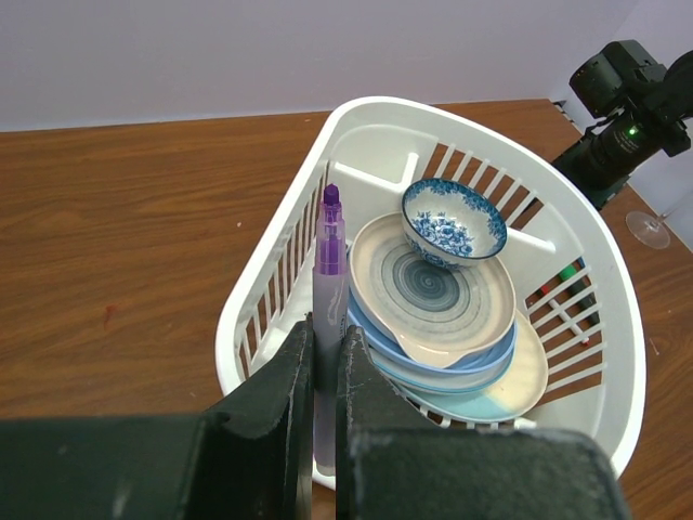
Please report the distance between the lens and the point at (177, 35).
Roughly 52.7 centimetres.
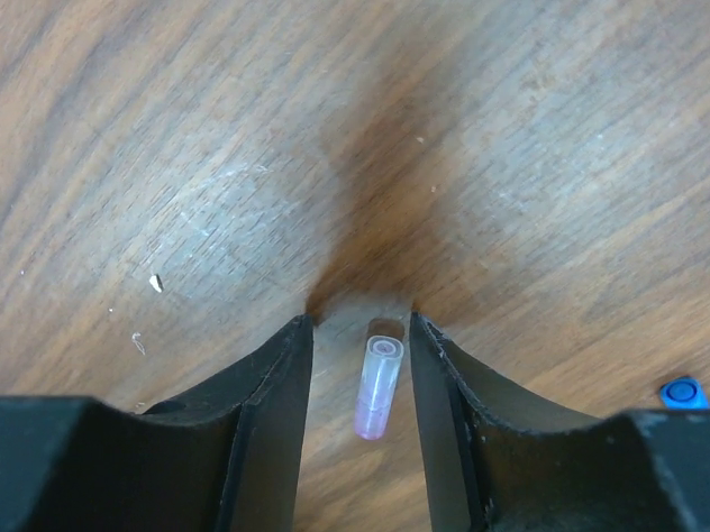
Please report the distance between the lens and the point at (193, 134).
Roughly 12.9 centimetres.
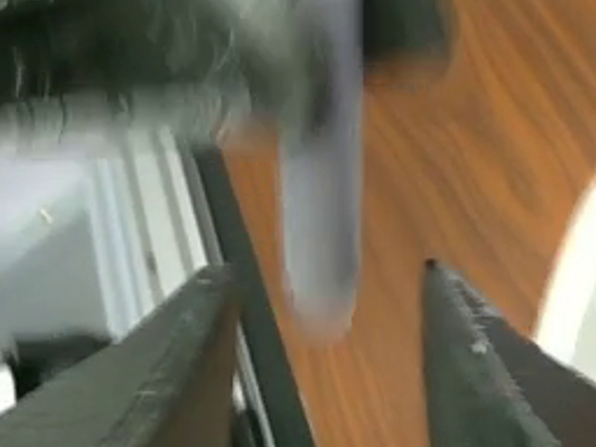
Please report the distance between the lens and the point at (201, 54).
Roughly 12.1 centimetres.
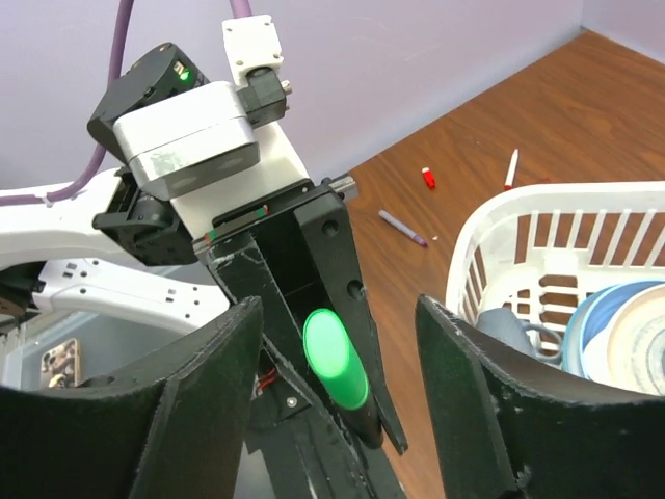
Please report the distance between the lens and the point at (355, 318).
Roughly 19.0 centimetres.
